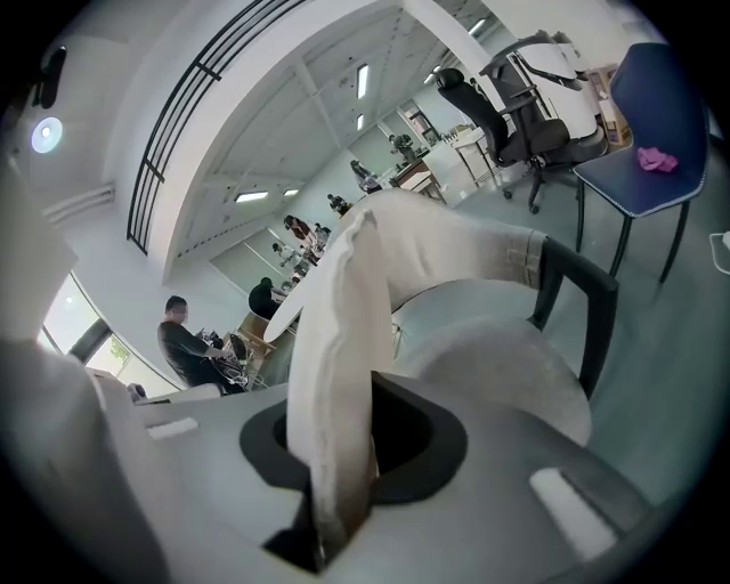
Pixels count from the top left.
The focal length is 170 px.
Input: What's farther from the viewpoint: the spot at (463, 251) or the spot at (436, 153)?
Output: spot at (436, 153)
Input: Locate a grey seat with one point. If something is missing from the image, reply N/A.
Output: (501, 365)
